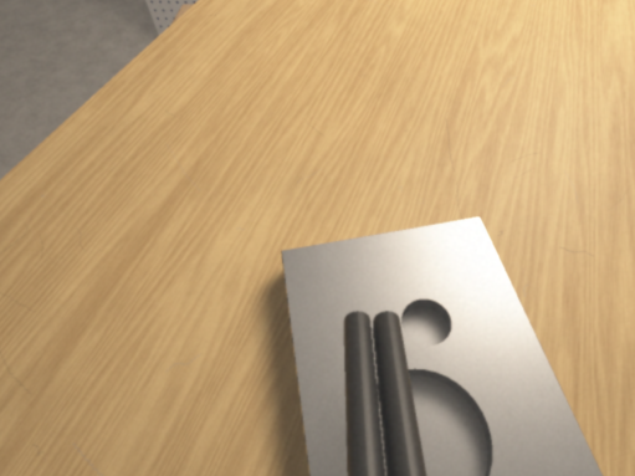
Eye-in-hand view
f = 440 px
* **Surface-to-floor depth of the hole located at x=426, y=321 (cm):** 0.7 cm
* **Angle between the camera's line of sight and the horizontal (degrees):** 55 degrees
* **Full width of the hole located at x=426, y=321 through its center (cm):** 1.7 cm
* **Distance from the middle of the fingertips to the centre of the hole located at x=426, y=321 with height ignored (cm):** 2.6 cm
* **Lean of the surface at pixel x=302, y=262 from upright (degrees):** 90 degrees
